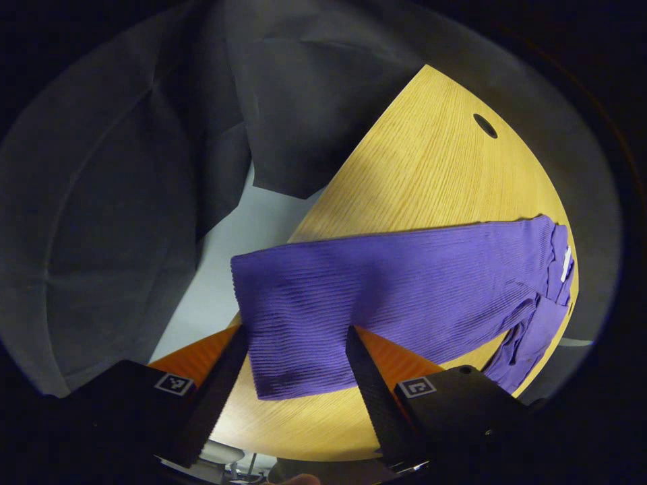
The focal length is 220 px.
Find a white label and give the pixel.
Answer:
(565, 264)

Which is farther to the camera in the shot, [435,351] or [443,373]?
[435,351]

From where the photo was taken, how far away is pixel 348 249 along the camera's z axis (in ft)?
0.46

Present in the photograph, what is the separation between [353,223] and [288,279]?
6.1cm

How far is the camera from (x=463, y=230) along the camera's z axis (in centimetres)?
16.5

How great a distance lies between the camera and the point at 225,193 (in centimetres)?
69.5

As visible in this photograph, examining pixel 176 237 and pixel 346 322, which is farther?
pixel 176 237

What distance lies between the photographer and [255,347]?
12.2cm

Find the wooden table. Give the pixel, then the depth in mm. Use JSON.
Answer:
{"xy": [431, 168], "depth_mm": 169}

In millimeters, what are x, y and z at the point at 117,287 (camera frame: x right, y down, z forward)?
(-425, 105, 285)

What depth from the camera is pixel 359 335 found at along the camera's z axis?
0.12 metres

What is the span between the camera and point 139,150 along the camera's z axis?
0.718 ft

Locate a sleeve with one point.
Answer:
(529, 337)

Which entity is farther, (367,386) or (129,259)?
(129,259)

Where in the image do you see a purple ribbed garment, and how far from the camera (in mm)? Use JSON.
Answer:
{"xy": [397, 289], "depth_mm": 146}

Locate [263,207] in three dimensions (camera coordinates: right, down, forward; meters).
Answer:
(-0.249, -0.171, 0.873)

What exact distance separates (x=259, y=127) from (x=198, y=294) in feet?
2.39

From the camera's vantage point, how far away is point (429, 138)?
6.88 inches

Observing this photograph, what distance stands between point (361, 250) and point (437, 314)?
94 mm

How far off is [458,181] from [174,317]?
3.272ft

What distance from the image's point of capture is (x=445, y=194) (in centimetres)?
17.0
